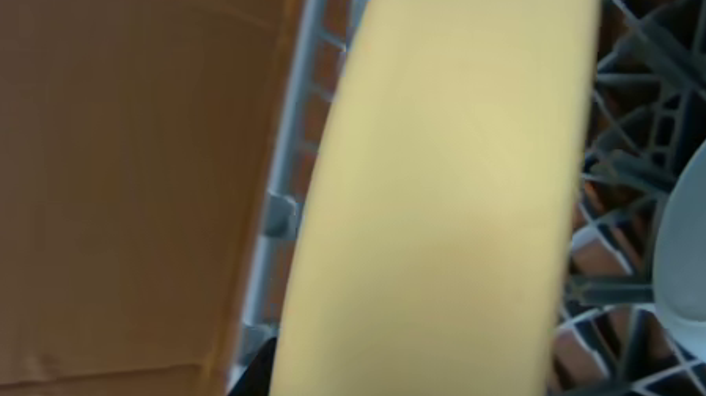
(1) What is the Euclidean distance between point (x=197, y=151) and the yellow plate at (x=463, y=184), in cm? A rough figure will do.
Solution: Just about 49 centimetres.
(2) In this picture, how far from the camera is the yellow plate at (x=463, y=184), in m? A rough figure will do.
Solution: The yellow plate at (x=463, y=184) sits about 0.07 metres away.
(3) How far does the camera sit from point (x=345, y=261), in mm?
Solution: I'd estimate 66 millimetres.
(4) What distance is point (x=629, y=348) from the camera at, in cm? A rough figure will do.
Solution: About 26 centimetres from the camera.
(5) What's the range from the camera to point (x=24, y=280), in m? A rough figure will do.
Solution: Approximately 0.44 metres.
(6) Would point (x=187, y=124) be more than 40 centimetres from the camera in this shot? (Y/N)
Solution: Y
